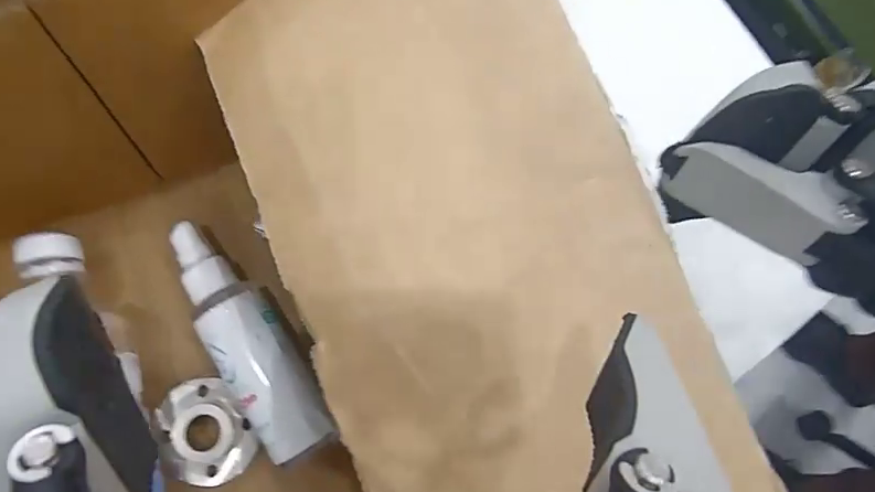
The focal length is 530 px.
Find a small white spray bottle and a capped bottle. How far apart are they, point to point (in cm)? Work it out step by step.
Small white spray bottle: at (235, 357), depth ≈ 26.5 cm
Capped bottle: at (49, 252), depth ≈ 25.1 cm
Gap in the image plane ≈ 10.2 cm
Depth gap = 26.5 - 25.1 = 1.4 cm
Straight-line distance = √(gap in the image plane² + depth gap²) = √(10.2² + 1.4²) = 10.3 cm
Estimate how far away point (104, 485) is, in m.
0.084
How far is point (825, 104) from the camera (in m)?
0.153
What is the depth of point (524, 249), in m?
0.164
